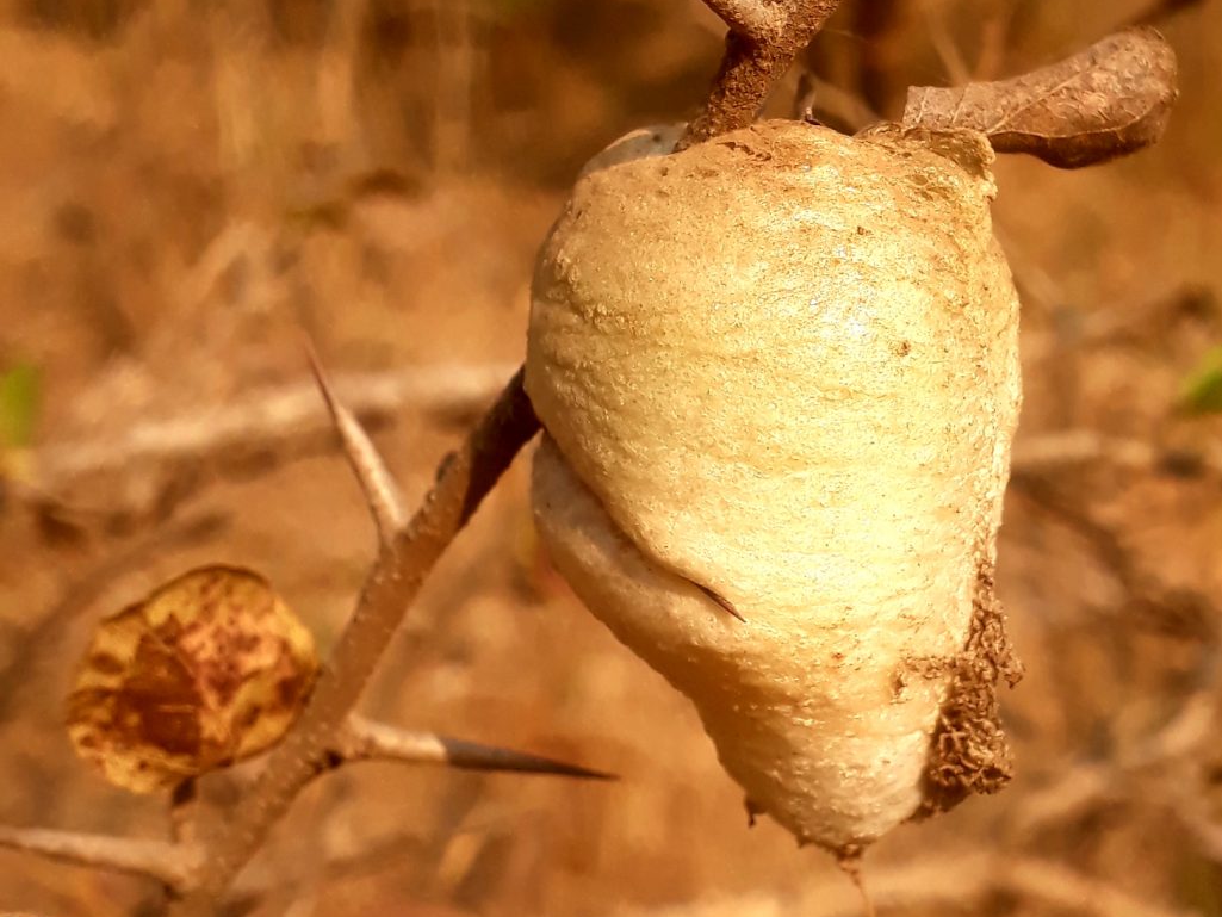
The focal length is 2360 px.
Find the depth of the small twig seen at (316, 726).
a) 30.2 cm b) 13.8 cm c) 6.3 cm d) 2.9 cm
b)
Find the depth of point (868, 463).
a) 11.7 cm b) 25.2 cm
a)
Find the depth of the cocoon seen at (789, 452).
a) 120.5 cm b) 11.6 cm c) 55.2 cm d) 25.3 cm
b)
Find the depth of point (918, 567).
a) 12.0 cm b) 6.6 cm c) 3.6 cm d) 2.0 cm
a)
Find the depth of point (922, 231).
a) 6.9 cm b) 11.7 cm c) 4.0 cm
b)
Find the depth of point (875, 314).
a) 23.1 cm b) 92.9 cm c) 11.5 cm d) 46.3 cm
c)
